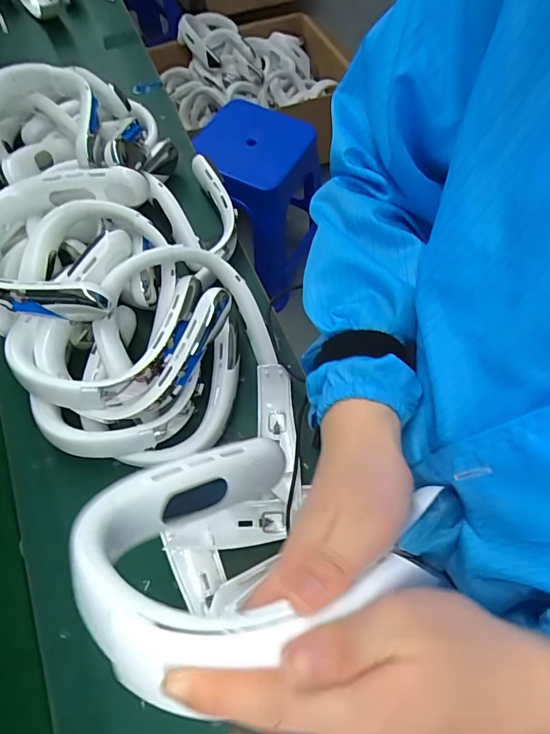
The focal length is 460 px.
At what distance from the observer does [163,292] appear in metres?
0.59

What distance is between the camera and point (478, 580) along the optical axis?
27.3 centimetres

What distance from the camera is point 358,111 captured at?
1.063 feet

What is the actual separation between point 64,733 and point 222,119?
4.667 feet

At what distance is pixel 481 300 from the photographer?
229 millimetres

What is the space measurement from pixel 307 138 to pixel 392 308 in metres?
1.23

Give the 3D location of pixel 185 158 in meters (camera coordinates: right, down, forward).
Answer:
(-0.152, -0.355, 0.785)

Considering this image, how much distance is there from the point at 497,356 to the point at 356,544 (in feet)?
0.39

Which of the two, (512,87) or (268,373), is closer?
(512,87)

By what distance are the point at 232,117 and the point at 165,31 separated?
4.363ft

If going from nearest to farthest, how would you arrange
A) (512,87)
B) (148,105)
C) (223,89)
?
(512,87)
(148,105)
(223,89)

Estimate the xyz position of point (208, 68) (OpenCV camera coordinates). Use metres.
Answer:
(-0.243, -1.090, 1.686)

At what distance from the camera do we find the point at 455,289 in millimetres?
238

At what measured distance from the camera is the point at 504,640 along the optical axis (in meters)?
0.20

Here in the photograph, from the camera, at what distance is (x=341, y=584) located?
0.20m

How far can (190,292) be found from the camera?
0.61m

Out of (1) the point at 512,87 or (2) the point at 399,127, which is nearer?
(1) the point at 512,87

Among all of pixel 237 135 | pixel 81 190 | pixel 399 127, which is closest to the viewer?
pixel 399 127

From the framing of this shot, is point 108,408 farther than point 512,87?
Yes

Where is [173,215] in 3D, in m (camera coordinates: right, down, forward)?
(-0.150, -0.224, 0.681)

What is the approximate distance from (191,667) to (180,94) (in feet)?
6.22

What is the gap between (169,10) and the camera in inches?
82.29

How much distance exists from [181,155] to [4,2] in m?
0.60
